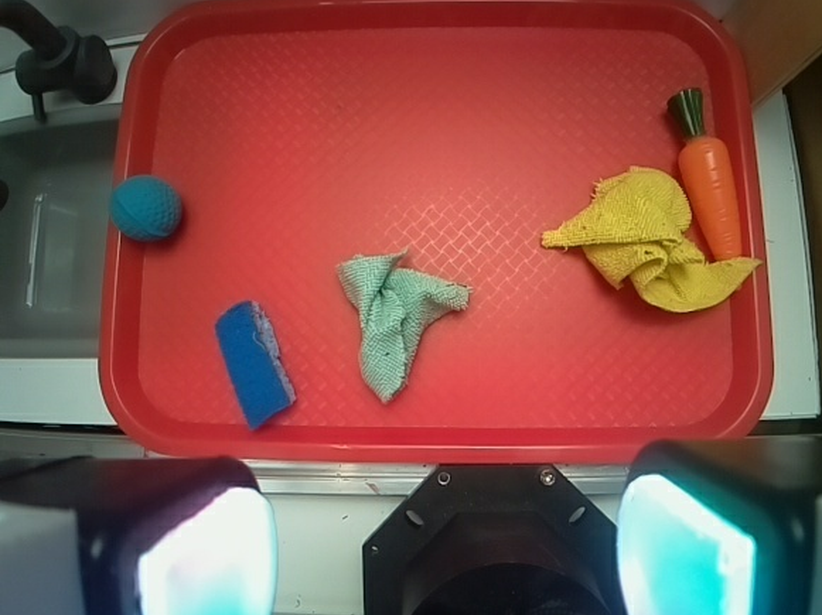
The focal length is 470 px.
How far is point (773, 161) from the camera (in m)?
0.318
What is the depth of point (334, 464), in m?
0.304
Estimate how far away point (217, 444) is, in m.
0.290
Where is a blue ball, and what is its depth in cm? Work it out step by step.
Position in the image: (147, 208)
Edges: (109, 209), (181, 209)
Size in the image = 181 - 109 = 72 px
True size: about 4.4 cm
Distance from the camera = focal length * true size / size in the image = 470 * 4.4 / 72 = 28.7 cm
